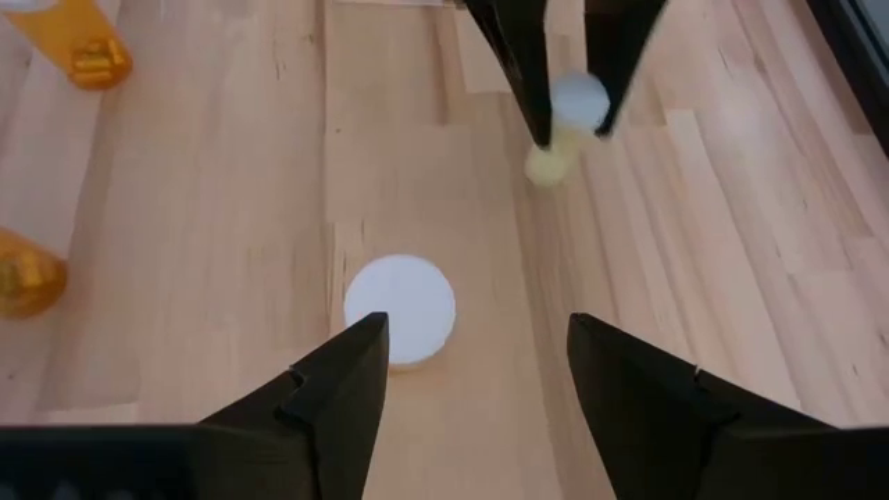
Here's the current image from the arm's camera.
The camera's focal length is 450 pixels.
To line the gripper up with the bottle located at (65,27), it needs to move 21.7 centimetres left.
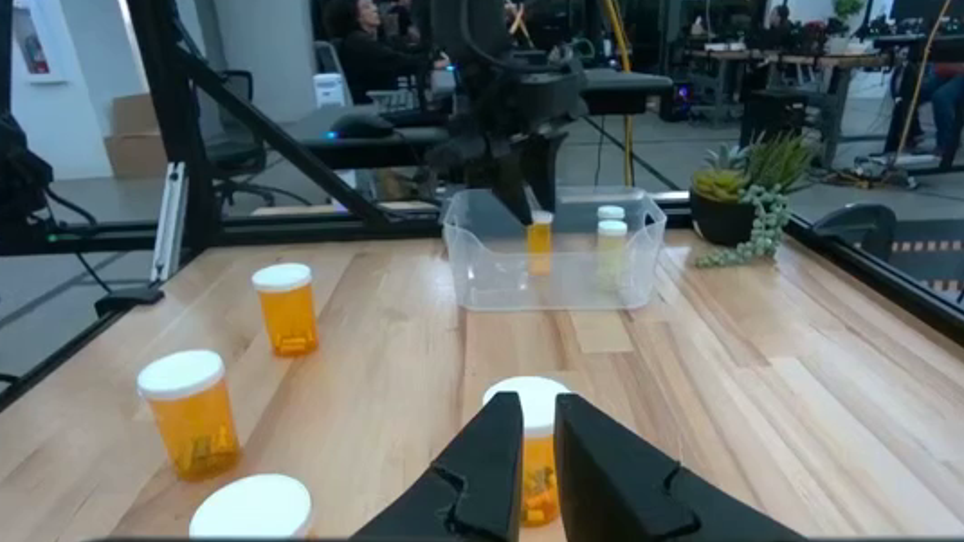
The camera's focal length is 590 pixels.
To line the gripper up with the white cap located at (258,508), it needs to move 9.7 centimetres left.
